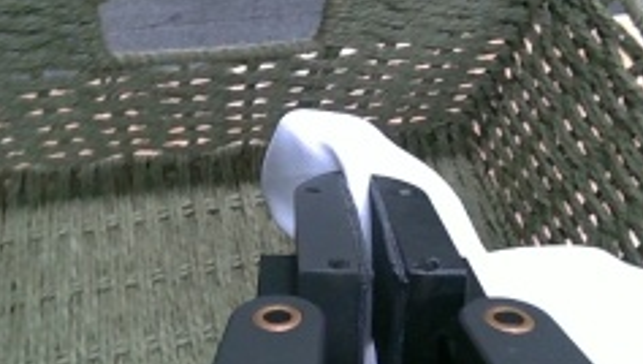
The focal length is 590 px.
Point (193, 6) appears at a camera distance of 125.5cm.
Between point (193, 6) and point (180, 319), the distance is 112.6cm.
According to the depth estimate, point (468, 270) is 7.9cm from the camera.
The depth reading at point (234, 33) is 121.4cm.
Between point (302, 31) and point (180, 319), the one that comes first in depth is point (180, 319).
